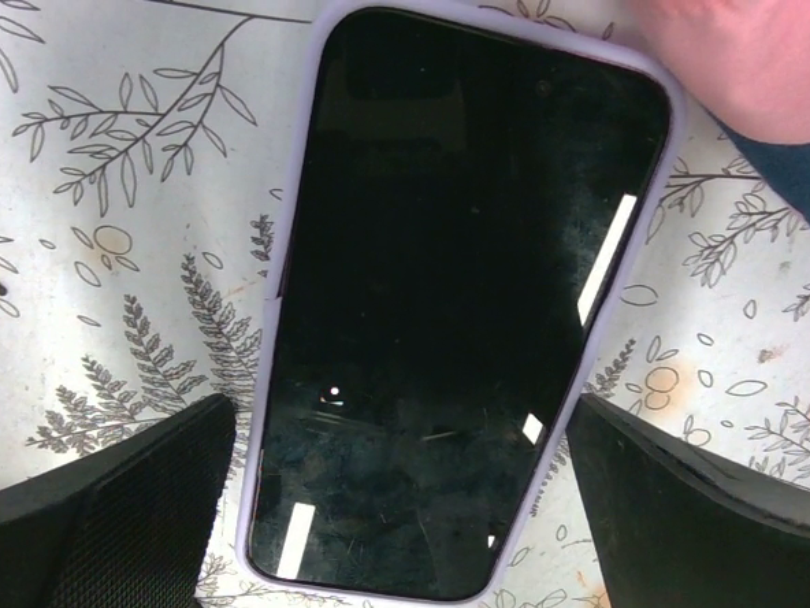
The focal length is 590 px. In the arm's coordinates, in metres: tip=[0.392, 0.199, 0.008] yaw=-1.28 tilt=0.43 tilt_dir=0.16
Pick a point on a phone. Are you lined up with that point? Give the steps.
Phone: at (489, 126)
Where the gripper would land: (400, 408)
Offset right in the image ≈ 0.017 m
Offset up in the image ≈ 0.069 m
Image right, in the arm's axes = (cos(yaw), sin(yaw)) = (cos(-1.28), sin(-1.28)) = (0.287, -0.958)
Image up, in the arm's axes = (-sin(yaw), cos(yaw)) = (0.958, 0.287)
Move = offset right * image right + offset up * image up = 0.017 * (0.287, -0.958) + 0.069 * (0.958, 0.287) = (0.071, 0.004) m
Target = tip + move = (0.392, 0.199) + (0.071, 0.004) = (0.463, 0.203) m
Length of the move = sqrt(0.071^2 + 0.004^2) = 0.071 m
Lined up (within 0.02 m)? 0.071 >= 0.02, so no
